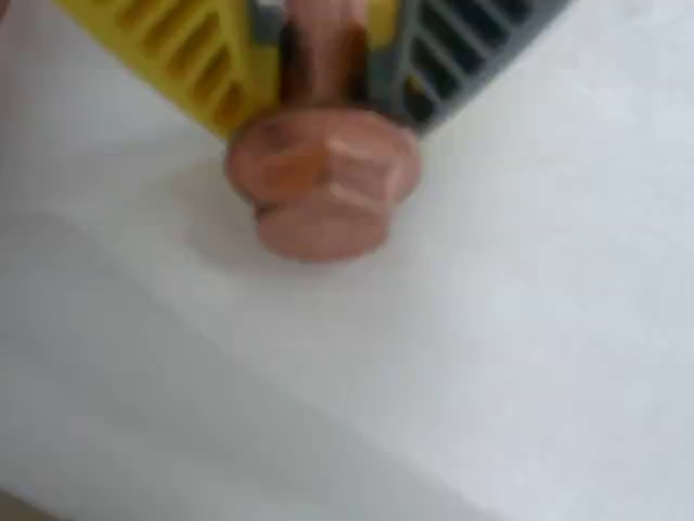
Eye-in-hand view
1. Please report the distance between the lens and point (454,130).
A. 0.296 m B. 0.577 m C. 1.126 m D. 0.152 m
D. 0.152 m
